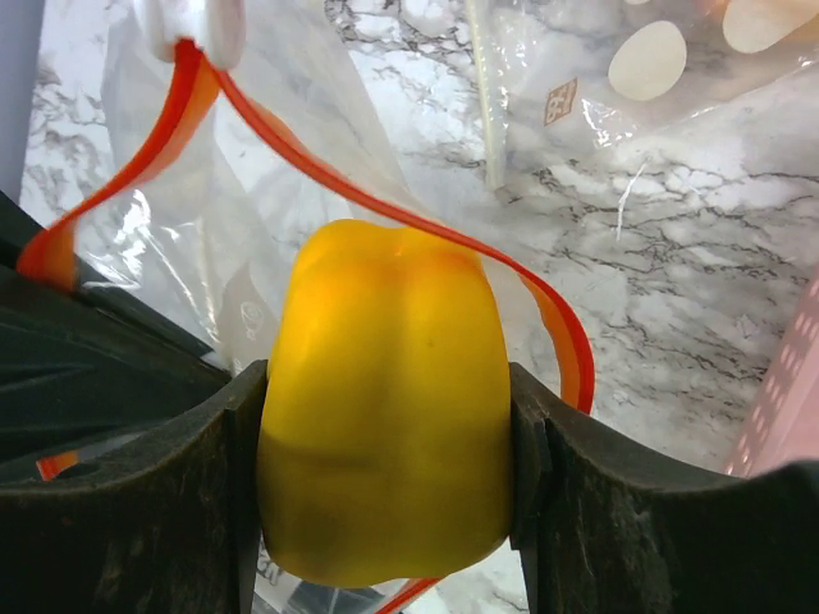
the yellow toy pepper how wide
about 0.055m

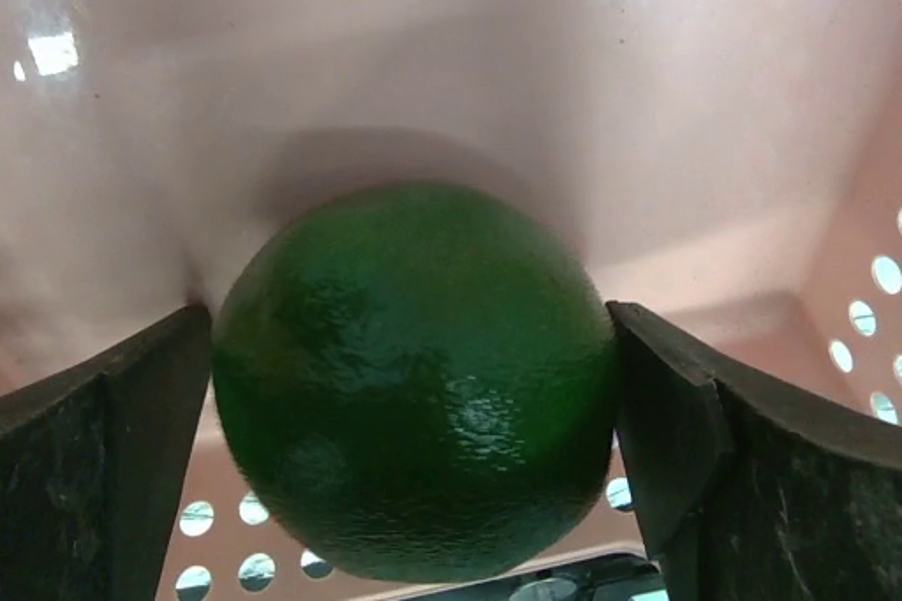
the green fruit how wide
about 0.069m

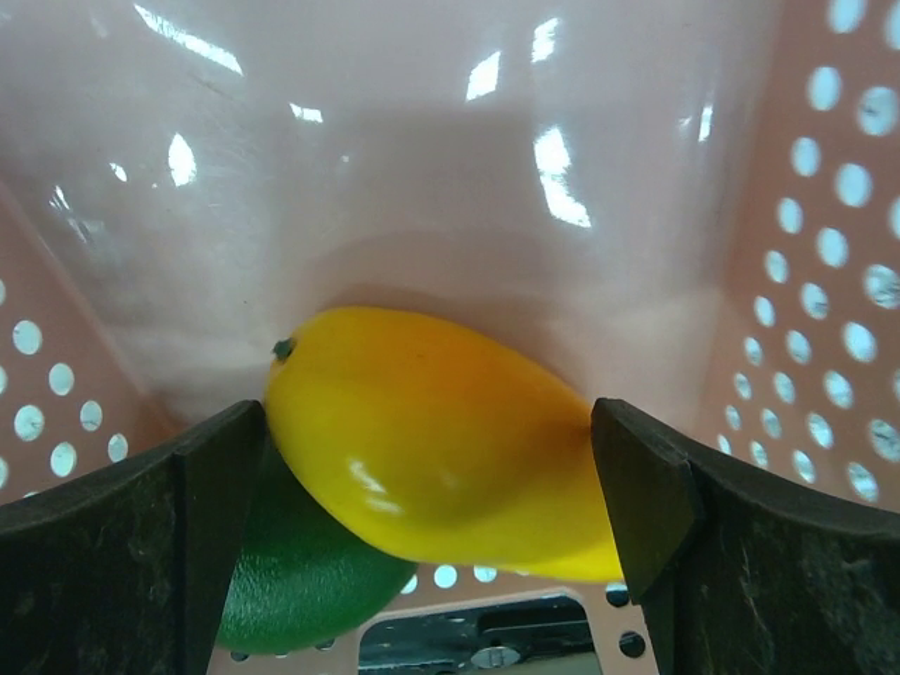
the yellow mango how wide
about 0.084m

